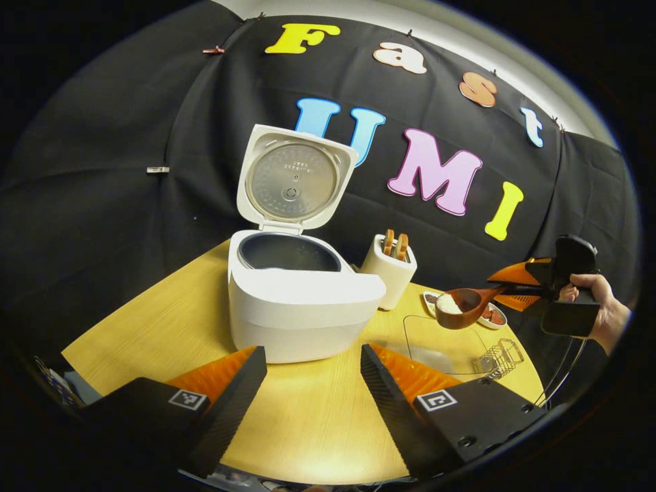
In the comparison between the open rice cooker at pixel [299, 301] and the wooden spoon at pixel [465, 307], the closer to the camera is the open rice cooker.
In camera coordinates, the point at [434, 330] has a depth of 530 millimeters.
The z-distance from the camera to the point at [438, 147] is 658 millimeters.
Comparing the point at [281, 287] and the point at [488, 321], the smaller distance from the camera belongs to the point at [281, 287].
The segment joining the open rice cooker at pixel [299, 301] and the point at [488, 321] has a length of 744 millimeters.
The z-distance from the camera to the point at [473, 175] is 683 millimeters.
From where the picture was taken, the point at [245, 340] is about 263 millimeters away.
